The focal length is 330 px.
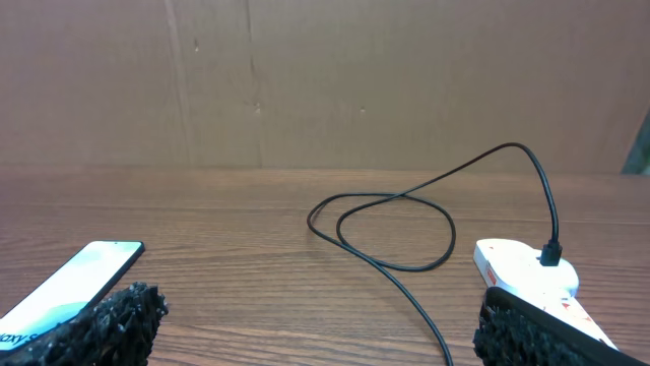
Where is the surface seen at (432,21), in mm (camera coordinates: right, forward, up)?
(170, 505, 246)

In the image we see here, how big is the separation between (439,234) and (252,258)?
9.55 inches

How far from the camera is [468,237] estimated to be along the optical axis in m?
0.425

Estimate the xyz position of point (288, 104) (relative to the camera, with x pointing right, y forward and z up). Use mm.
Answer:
(-59, 583, 137)

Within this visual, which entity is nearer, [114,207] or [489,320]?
[489,320]

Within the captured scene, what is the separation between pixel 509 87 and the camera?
1.762 feet

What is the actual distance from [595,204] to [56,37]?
92.1cm

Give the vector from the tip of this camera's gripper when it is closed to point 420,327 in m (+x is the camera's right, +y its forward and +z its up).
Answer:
(0.091, 0.208, -0.100)

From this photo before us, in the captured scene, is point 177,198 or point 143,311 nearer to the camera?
point 143,311

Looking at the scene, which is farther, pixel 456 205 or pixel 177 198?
pixel 177 198

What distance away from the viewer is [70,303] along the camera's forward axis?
0.328 metres

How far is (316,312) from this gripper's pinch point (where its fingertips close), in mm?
246

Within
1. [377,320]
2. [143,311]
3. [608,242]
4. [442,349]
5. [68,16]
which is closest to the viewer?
[143,311]

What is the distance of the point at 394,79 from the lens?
548 millimetres

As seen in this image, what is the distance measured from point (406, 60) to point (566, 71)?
25.2 cm

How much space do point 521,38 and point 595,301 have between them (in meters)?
0.387

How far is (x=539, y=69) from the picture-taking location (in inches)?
20.52

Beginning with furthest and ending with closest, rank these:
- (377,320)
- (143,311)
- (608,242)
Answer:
(608,242) > (377,320) > (143,311)

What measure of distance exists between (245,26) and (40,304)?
0.454 m

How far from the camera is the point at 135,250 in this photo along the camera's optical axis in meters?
0.404

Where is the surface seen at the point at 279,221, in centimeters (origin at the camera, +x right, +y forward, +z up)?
(-6.1, 47.3, -5.6)

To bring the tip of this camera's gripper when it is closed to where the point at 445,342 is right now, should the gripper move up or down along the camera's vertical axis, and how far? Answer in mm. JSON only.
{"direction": "down", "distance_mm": 106}

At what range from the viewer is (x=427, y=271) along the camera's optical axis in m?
0.369

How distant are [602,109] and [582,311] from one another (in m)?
0.419

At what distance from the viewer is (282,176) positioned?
610 millimetres

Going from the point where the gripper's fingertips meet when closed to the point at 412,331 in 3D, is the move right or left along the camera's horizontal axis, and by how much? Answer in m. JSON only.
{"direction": "right", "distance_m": 0.083}

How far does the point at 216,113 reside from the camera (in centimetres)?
60.2
